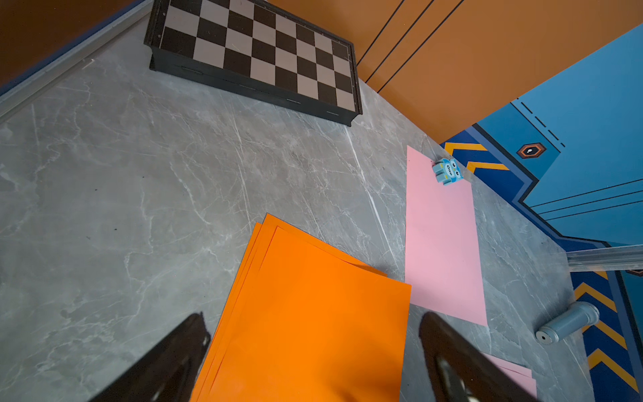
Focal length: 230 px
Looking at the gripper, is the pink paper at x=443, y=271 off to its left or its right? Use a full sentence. Aligning the TCP with the pink paper at x=443, y=271 requires a shift to the right.
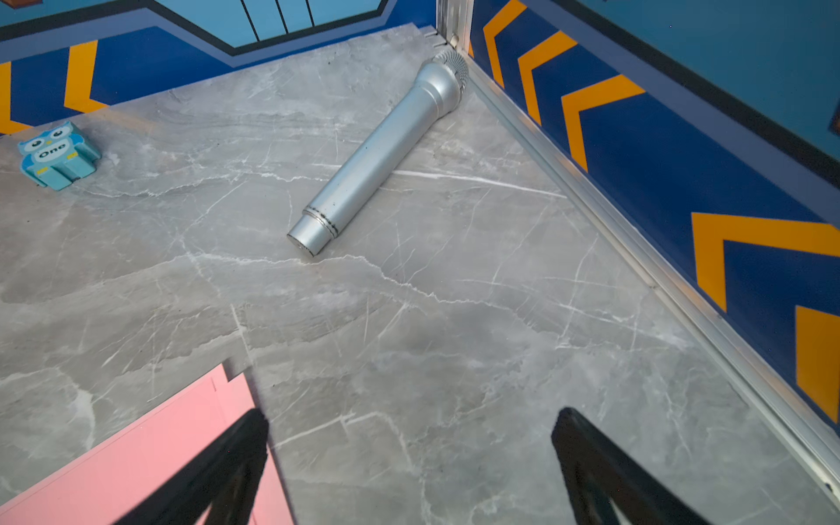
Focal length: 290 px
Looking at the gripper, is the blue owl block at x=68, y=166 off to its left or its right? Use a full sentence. Aligning the TCP with the blue owl block at x=68, y=166 requires a shift to the left.
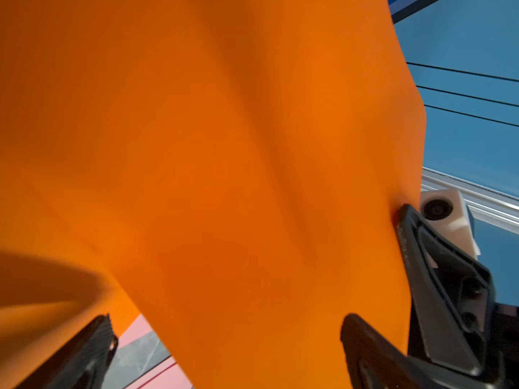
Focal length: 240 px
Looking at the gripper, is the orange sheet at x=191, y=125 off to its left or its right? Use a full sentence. Aligning the TCP with the orange sheet at x=191, y=125 requires a shift to the left.
